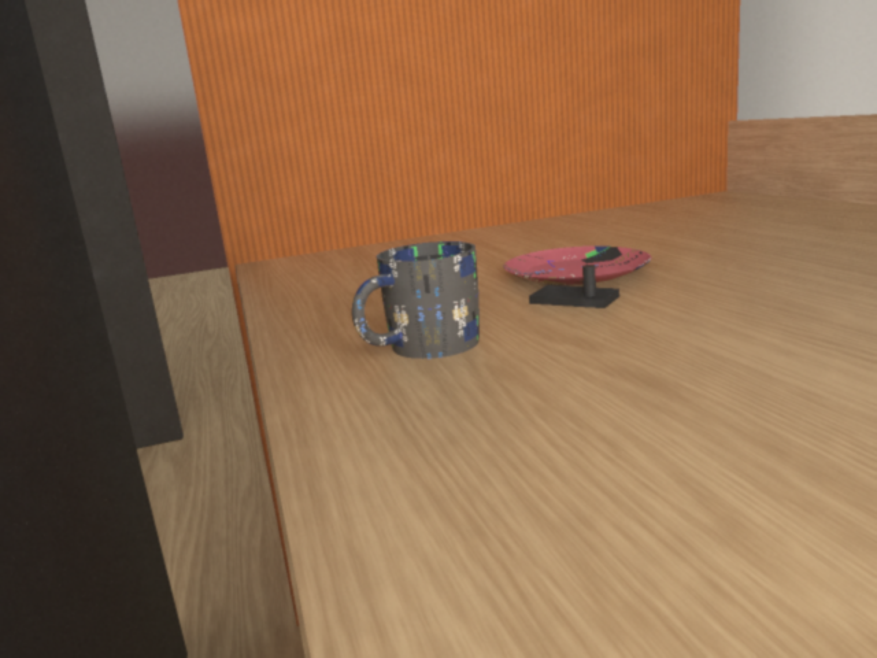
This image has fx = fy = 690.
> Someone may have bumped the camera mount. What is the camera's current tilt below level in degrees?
17°
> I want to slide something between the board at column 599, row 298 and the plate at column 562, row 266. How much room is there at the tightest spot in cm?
1.1 cm
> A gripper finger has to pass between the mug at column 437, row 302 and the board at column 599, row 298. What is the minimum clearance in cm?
9.6 cm
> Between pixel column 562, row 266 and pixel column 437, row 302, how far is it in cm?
31.7 cm
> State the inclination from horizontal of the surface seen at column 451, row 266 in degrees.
90°
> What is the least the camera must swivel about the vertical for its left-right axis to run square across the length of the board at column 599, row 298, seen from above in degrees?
56°
